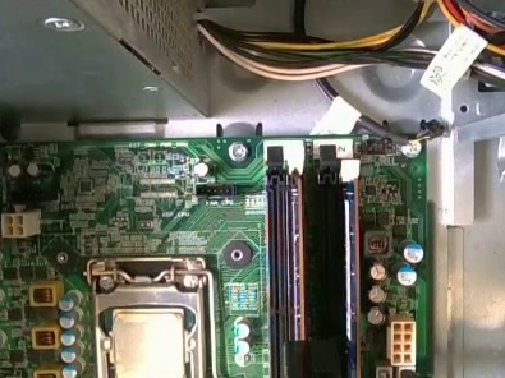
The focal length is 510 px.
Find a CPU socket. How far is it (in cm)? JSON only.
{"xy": [150, 314], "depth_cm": 21.1}
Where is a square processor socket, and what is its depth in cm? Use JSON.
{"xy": [147, 355], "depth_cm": 21.2}
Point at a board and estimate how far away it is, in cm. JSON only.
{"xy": [108, 199], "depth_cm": 21.3}
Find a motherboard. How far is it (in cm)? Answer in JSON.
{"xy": [68, 285], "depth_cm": 21.6}
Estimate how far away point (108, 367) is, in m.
0.213
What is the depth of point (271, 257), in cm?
20.6
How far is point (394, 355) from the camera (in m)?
0.206
